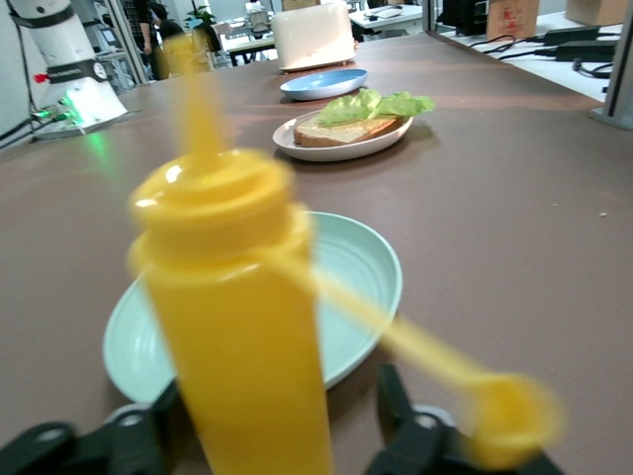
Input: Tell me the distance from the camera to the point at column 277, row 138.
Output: 0.552 m
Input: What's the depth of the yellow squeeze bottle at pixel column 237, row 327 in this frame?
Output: 0.097 m
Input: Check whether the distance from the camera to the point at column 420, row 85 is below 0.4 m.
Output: No
